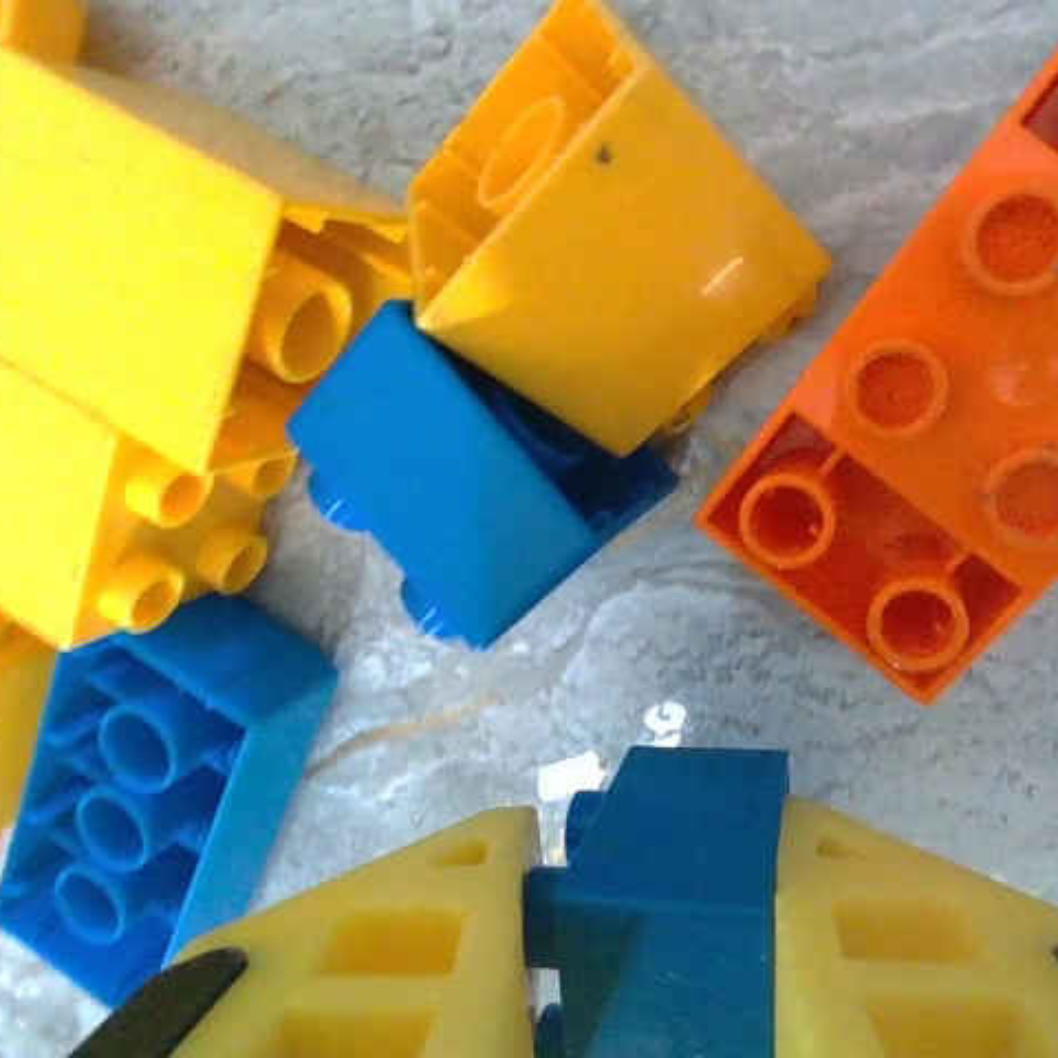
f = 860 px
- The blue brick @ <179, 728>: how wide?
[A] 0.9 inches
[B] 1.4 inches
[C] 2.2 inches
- B
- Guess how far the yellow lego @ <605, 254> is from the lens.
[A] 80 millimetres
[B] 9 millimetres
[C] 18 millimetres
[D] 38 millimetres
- A
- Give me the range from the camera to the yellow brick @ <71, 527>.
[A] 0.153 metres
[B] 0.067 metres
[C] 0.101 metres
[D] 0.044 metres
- C
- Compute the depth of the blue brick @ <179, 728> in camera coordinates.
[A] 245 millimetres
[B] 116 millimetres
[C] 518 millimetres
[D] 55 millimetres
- B
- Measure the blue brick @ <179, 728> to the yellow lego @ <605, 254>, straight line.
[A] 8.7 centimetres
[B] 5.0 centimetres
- A
